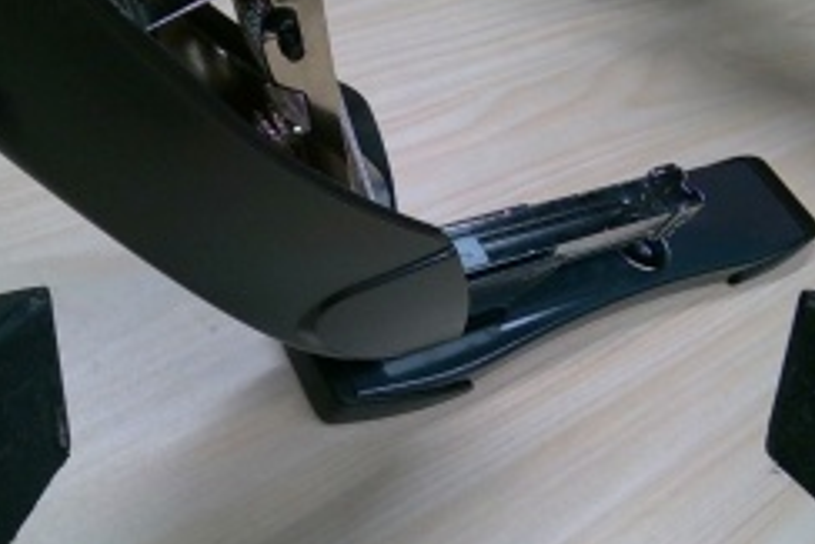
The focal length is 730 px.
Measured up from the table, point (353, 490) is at 0.000 m.
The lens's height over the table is 0.198 m.
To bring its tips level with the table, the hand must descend 0.104 m.
